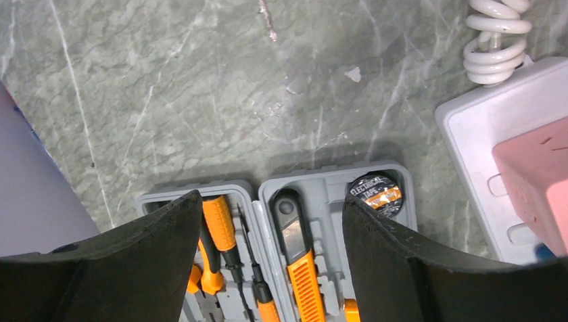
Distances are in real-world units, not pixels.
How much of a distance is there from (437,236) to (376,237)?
191mm

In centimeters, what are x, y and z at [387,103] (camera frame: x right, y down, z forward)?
(7.9, -4.3, 22.2)

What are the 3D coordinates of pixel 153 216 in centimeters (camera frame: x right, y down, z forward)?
(-4.7, 2.0, 10.3)

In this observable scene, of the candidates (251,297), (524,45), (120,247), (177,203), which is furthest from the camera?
(251,297)

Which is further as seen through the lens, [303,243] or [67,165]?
[67,165]

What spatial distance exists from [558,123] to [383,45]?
0.384ft

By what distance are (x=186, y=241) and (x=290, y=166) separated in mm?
146

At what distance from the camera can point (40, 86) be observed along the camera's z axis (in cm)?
28.6

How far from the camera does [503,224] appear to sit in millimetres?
207

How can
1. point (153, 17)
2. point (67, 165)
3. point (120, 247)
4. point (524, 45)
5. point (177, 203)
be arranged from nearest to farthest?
point (120, 247) → point (177, 203) → point (524, 45) → point (153, 17) → point (67, 165)

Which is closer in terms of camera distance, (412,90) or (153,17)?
(412,90)

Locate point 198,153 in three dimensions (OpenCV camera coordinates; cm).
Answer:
(-8.0, -0.7, 27.3)

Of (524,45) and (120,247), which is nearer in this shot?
(120,247)

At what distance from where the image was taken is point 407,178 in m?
0.212

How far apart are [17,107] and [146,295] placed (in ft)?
1.213

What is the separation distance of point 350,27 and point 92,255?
206 mm

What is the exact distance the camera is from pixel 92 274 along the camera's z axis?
0.063 m

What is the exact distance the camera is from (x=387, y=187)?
22.5 cm

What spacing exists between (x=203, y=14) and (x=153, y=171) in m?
0.156

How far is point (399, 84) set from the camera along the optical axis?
0.215m

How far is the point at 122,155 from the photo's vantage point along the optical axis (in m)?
0.293

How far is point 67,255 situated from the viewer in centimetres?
6.6

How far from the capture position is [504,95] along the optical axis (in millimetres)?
180
